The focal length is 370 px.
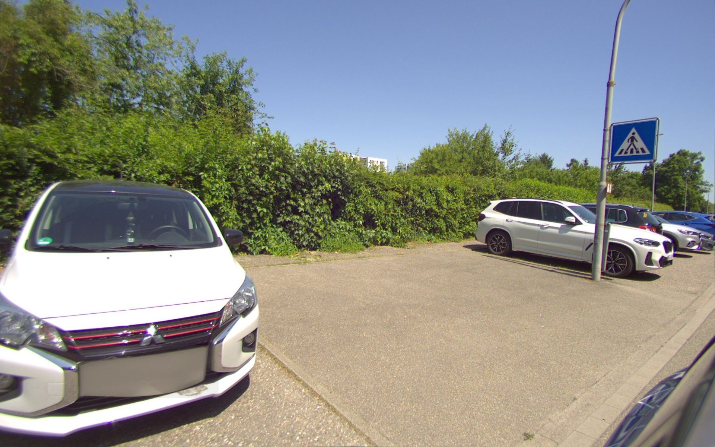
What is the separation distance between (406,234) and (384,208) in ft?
4.77

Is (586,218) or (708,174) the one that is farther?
(708,174)

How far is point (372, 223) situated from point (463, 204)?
424cm

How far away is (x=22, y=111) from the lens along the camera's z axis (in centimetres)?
883

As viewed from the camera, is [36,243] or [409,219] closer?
[36,243]

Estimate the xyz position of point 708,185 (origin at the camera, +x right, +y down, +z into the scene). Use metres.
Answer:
(71.80, -6.53, 74.58)

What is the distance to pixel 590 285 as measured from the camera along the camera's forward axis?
23.4 ft

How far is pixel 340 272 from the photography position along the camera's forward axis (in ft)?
22.7

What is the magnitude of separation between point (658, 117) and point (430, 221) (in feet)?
21.8

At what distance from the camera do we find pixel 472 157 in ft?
63.5

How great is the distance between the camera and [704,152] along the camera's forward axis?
7678 centimetres

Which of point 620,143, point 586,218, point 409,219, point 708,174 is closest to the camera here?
point 620,143

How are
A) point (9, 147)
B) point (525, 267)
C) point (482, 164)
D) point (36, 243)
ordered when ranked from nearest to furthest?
point (36, 243), point (9, 147), point (525, 267), point (482, 164)

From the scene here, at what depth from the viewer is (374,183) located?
10.6 meters

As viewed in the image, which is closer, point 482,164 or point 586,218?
point 586,218

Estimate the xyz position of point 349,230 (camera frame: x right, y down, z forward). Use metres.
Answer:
(-0.10, 0.29, 10.20)

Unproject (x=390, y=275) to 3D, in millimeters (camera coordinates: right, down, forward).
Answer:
(719, 1014, 6948)

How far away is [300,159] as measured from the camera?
8635mm

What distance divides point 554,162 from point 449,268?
8144 centimetres

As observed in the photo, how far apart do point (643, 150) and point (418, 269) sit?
4.91 meters

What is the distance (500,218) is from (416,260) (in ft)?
11.8

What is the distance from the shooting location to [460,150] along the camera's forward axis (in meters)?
20.1

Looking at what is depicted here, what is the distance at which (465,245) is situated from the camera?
39.0 ft
